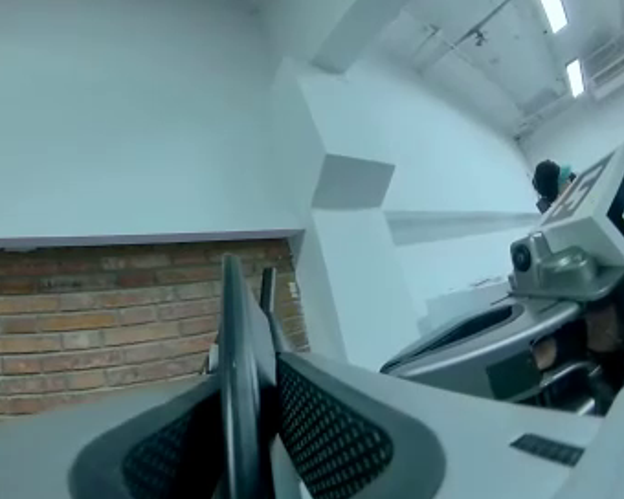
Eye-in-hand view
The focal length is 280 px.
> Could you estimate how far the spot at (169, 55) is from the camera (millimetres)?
901 mm
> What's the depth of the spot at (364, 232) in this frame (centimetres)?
113.4 cm
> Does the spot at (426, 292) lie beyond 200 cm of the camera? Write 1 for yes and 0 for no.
0
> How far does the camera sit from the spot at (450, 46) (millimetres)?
2317 mm
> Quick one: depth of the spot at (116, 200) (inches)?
25.7 in
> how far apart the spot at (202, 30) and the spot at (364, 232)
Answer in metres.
1.261 m
